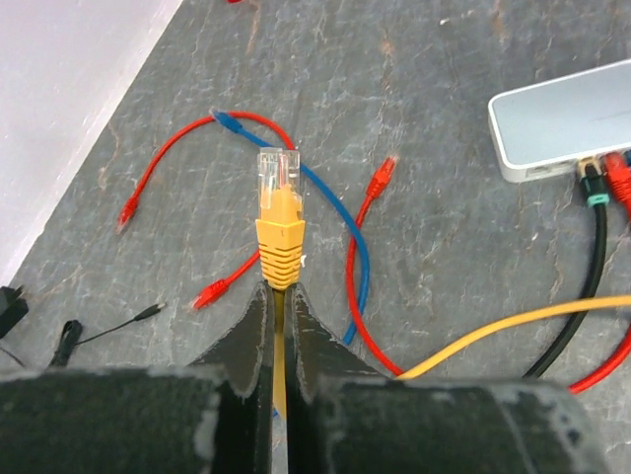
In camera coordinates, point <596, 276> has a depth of 28.8 centimetres.
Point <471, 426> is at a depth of 3.2 centimetres.
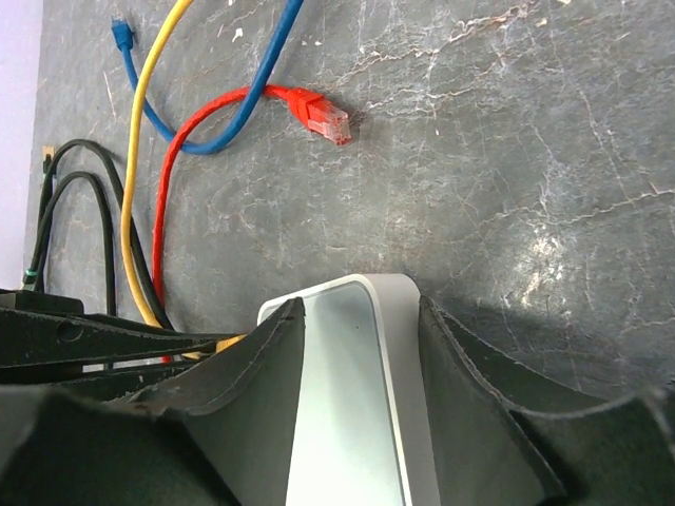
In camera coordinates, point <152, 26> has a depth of 35.1 centimetres.
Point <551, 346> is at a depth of 12.1 centimetres.
